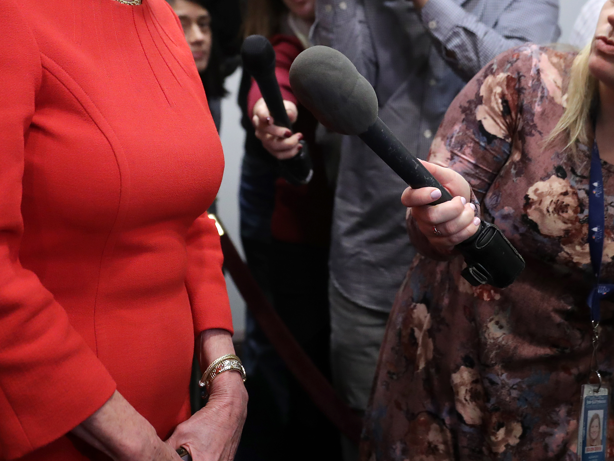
What's the z-distance of the blue lanyard from the camera? Measure in centimeters.
142.2

which is nearer, the handheld microphone at pixel [363, 120] or the male camera operator
handheld microphone

In three-dimensional space, how far apart are the spot at pixel [458, 130] and the spot at pixel [178, 168]? Measure in centimeters.
46.4

Judge whether the spot at pixel [4, 231] lies more than 200 cm away from the camera. Reply YES or NO.
NO

What's the depth of the spot at pixel [53, 101] in this frame? Measure in centimeters.
110.3

Please tell me the depth of the spot at pixel [458, 130] as seen from the camera. Measure in centimeters.
148.7

